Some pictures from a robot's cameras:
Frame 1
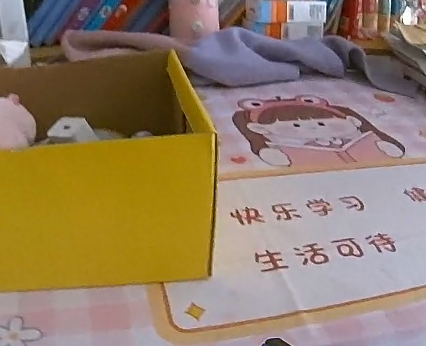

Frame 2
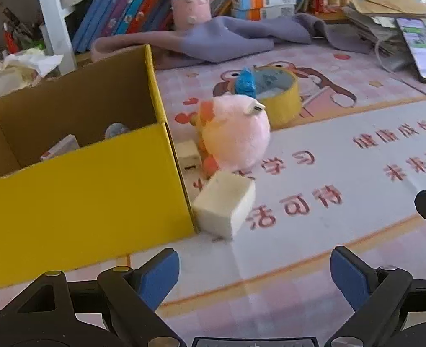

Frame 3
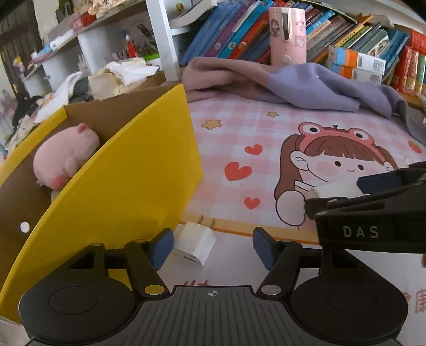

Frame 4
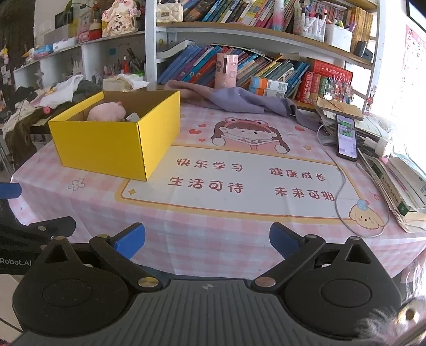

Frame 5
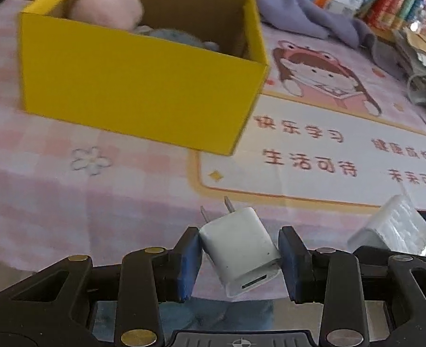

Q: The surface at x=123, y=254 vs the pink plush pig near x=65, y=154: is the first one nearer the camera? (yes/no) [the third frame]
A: yes
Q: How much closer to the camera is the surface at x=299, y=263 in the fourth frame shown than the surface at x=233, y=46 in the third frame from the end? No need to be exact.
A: 364 millimeters
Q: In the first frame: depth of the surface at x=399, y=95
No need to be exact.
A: 757 millimeters
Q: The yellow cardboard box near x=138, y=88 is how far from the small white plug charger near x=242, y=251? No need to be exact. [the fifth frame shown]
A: 228 millimeters
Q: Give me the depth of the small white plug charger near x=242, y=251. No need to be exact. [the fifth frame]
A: 131 millimeters
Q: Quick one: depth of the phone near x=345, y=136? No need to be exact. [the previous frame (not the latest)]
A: 488 millimeters
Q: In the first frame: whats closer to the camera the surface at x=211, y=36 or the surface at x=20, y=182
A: the surface at x=20, y=182
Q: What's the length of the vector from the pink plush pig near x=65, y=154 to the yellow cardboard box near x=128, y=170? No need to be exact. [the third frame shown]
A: 157 millimeters
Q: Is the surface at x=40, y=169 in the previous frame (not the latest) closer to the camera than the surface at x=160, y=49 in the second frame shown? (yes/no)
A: yes
